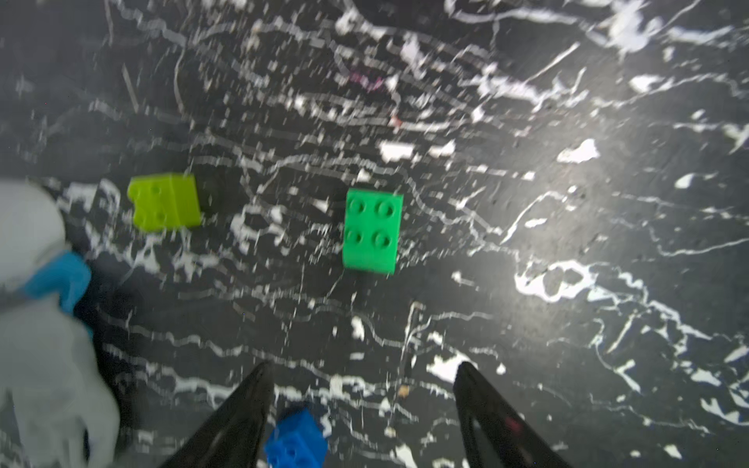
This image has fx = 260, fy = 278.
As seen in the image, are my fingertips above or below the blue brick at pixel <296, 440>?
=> Above
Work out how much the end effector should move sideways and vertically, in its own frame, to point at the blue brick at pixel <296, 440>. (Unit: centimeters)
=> 4.8 to the left, then 11.4 down
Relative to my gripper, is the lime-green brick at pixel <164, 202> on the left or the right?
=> left
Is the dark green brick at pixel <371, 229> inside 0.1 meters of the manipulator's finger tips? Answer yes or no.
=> Yes
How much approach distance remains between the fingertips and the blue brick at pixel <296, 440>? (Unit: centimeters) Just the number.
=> 3.7
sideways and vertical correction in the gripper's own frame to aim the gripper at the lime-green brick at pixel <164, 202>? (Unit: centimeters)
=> 12.9 to the left, then 2.7 up
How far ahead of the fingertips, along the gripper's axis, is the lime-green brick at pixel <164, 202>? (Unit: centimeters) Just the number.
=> 9.5
